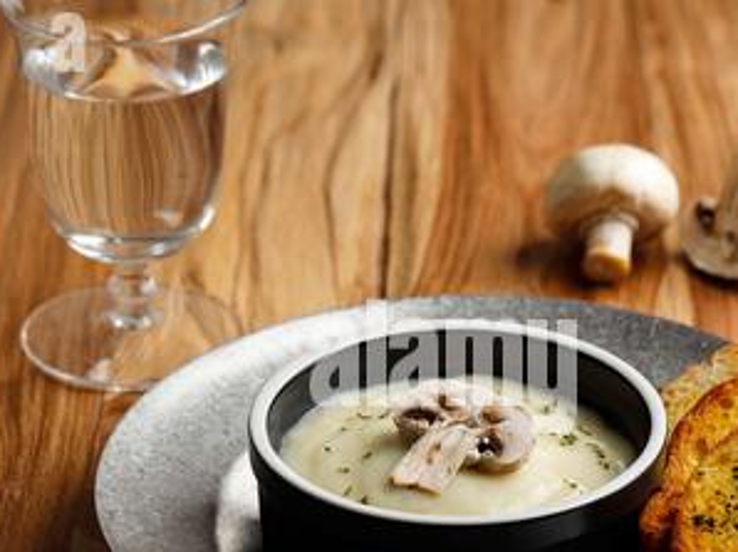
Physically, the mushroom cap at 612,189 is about 4.3 cm in length.
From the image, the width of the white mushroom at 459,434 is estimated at 3.4 cm.
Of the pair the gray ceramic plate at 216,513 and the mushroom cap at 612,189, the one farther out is the mushroom cap.
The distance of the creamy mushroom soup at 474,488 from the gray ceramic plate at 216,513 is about 8.8 cm.
